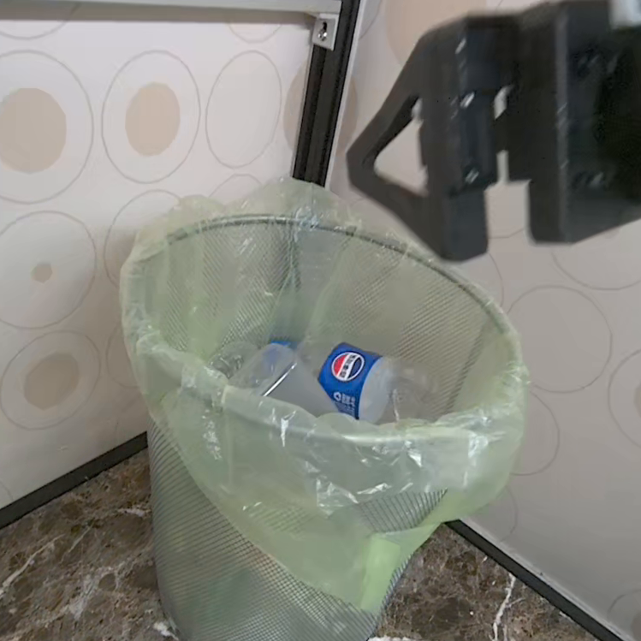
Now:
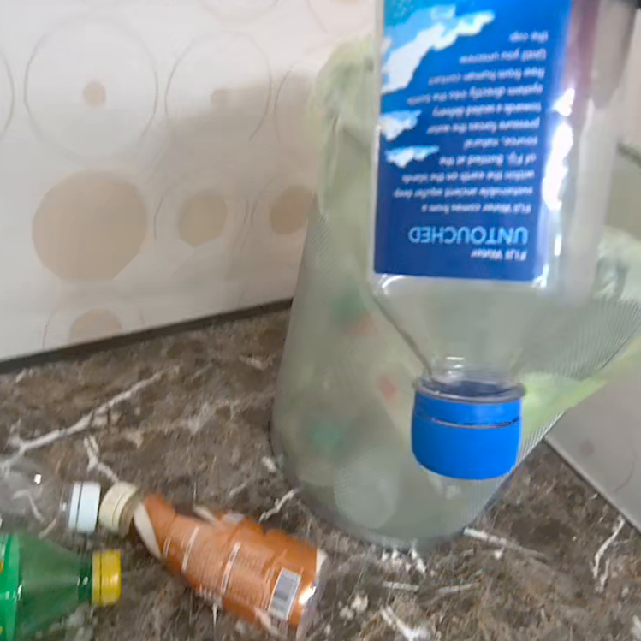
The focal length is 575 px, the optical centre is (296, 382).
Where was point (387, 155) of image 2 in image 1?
moved
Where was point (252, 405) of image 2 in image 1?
[137, 564]
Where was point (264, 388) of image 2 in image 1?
[147, 541]
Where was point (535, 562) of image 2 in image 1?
out of view
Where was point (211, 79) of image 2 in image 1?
[28, 258]
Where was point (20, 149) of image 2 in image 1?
out of view
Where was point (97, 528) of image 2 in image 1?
out of view
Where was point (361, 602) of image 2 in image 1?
out of view
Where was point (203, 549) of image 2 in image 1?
out of view
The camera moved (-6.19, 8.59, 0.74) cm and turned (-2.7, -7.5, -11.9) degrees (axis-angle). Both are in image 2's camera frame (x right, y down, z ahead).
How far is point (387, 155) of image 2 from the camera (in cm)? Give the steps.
Same point in image 1: it moved, so can't triangulate
Estimated depth ≈ 13.7 cm
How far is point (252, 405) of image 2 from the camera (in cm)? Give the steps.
Same point in image 1: (137, 564)
Lens distortion: small, but non-square pixels can throw off triangulation
Estimated depth ≈ 55.4 cm
